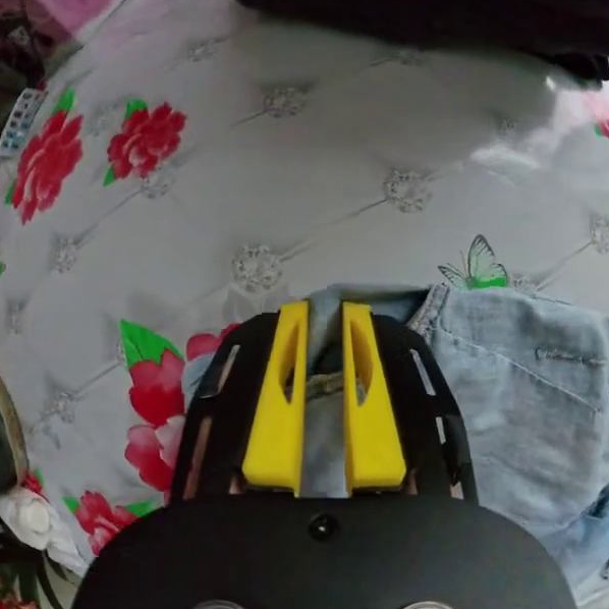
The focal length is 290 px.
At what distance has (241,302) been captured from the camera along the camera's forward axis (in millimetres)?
200

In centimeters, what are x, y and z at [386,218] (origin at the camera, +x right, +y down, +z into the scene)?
(5.9, -6.2, 19.6)

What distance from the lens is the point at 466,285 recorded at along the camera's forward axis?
187 mm

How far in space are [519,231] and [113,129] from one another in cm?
38.7

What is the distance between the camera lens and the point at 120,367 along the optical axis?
8.28 inches

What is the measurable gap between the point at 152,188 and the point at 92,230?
0.241 feet

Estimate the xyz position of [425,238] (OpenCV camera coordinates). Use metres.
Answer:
(0.087, -0.048, 0.192)

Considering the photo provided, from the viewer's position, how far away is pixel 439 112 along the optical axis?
19.4 centimetres

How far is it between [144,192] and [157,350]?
0.430 ft

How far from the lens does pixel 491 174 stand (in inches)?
7.40

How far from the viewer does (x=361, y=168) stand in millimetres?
199

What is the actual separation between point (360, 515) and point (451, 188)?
0.722ft

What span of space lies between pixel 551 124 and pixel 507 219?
0.455 feet

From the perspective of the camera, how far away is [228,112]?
0.208 m

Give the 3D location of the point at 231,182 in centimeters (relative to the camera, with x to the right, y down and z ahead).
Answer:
(-5.7, -9.2, 20.4)

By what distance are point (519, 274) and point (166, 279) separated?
0.274 m

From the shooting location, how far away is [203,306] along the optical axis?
20.3cm

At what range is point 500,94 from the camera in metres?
0.188
